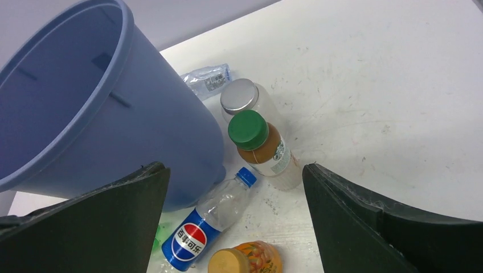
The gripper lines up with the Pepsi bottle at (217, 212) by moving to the left.
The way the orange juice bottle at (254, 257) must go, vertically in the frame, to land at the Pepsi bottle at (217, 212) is up.
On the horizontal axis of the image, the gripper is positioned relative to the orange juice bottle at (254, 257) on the left.
